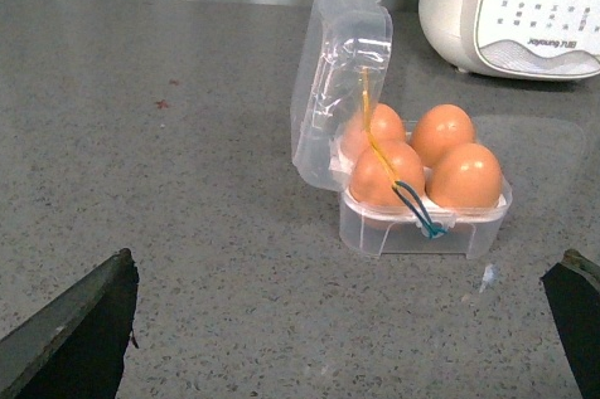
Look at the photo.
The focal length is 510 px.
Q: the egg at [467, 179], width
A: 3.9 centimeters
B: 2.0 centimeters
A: A
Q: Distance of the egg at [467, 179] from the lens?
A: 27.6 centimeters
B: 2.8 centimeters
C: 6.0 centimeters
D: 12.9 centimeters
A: A
